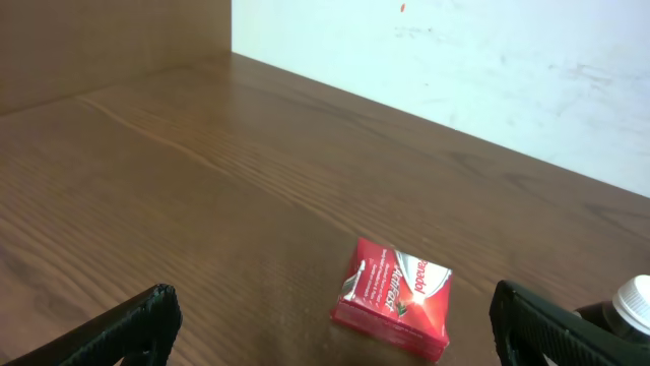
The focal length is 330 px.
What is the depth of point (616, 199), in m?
0.483
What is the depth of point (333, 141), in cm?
48.6
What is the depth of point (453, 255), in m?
0.341
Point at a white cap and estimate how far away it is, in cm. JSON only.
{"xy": [631, 300], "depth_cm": 19.0}
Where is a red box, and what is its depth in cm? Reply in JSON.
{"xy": [393, 299], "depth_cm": 24.8}
